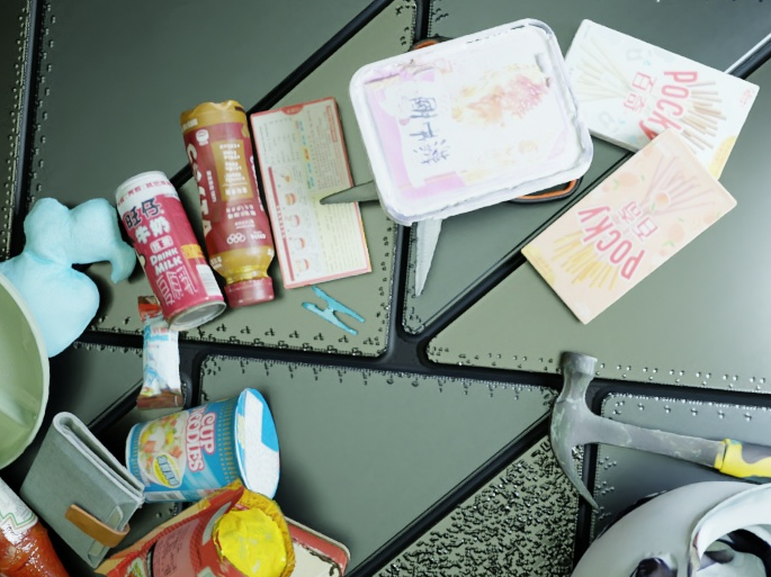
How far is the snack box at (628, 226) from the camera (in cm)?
85.8
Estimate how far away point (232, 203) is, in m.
0.869
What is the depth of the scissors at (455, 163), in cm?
88.2
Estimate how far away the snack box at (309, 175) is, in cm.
90.4
